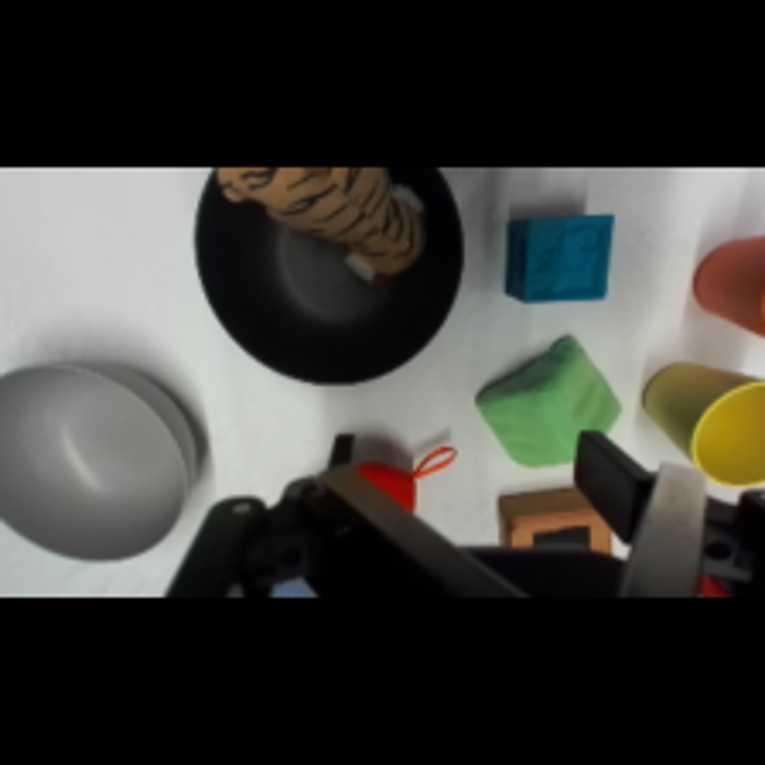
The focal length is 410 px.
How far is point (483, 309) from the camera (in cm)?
34.0
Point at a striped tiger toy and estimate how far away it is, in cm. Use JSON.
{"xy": [353, 210], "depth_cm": 24.3}
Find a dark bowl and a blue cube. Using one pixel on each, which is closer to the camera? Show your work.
Dark bowl: at (291, 302), depth ~ 33.7 cm
Blue cube: at (568, 257), depth ~ 27.9 cm
Depths: 27.9 < 33.7
Answer: blue cube
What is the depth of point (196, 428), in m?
0.382
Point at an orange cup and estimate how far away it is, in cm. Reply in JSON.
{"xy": [732, 281], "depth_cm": 28.2}
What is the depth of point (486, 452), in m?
0.380
